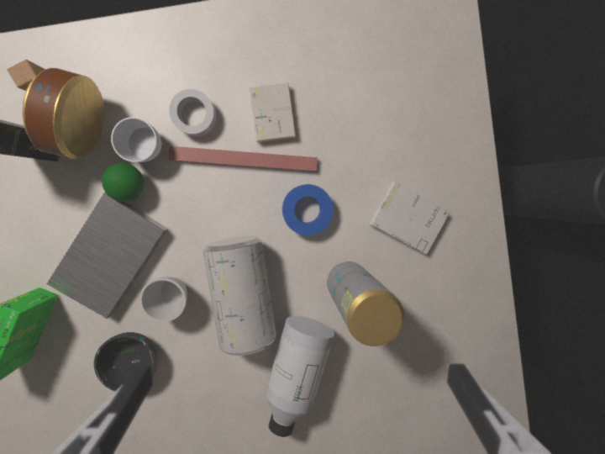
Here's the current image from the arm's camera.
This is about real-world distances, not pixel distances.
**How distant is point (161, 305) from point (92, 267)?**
8.9 cm

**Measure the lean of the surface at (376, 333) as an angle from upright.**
90°

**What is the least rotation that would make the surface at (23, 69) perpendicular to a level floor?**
90°

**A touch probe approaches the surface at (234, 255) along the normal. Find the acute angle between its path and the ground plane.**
82°

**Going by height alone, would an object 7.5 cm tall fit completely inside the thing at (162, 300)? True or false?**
False

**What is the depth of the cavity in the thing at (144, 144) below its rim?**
3.1 cm

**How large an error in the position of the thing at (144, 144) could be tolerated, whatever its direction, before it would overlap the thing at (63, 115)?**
2.6 cm

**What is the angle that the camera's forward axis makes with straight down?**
7°

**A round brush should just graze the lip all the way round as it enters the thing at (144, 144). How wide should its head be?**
4.4 cm

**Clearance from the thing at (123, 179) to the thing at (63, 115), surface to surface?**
2.5 cm

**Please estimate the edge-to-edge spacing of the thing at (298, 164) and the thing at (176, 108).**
1.4 cm

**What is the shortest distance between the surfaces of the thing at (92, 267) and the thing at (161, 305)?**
2.3 cm

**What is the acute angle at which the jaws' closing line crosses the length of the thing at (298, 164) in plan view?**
4°

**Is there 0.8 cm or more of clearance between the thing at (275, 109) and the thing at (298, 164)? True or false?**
True

